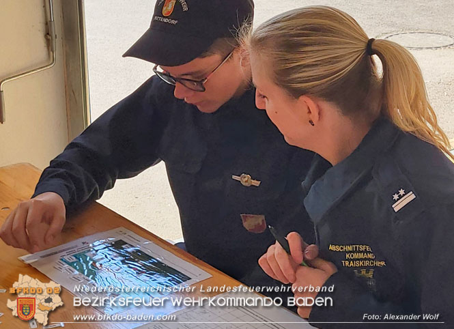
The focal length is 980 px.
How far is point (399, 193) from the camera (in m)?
1.56
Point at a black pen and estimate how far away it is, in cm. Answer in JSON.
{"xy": [283, 242], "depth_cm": 164.9}
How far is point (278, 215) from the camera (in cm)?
189.1
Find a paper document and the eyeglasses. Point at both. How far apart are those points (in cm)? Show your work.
Paper document: pixel (116, 268), depth ~ 170.8 cm
Eyeglasses: pixel (188, 81), depth ~ 186.9 cm
Offset in the image plane ~ 36.0 cm
Depth offset = 186.9 - 170.8 = 16.1 cm
Total distance = sqrt(offset in the image plane**2 + depth offset**2) = sqrt(36.0**2 + 16.1**2) = 39.4 cm
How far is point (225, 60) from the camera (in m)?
1.86
